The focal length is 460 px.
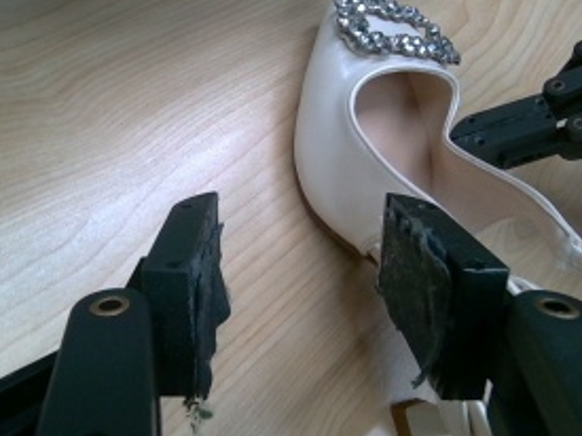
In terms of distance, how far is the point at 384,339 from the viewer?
0.201 m

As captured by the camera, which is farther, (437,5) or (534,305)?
(437,5)

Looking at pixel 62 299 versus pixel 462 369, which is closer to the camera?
pixel 462 369

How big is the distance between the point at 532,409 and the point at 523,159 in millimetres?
155

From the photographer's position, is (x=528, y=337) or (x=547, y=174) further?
(x=547, y=174)

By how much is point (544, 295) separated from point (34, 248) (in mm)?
145

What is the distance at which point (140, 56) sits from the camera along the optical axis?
192 mm

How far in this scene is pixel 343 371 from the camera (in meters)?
0.187

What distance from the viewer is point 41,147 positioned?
0.160 m

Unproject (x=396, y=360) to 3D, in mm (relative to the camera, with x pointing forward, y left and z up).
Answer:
(200, -45, -61)

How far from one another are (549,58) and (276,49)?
0.231 m

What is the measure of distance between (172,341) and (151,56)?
0.154m

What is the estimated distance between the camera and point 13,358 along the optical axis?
13.5 centimetres

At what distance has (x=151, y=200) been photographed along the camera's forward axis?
173 mm

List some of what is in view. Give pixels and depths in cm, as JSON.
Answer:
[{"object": "shoe", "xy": [337, 149], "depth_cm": 18.5}]

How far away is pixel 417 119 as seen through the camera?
0.220 metres

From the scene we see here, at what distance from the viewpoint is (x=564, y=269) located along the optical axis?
0.272m

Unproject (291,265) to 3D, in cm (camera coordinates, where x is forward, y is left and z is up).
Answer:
(19.1, 0.0, -2.0)
